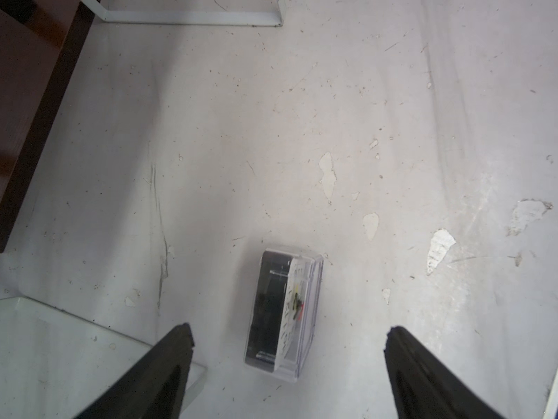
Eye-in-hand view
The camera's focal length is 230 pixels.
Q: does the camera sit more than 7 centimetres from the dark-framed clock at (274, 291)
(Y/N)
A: Y
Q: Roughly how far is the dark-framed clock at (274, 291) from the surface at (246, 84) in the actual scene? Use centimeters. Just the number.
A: 17.0
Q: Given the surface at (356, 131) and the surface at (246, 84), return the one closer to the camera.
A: surface at (356, 131)
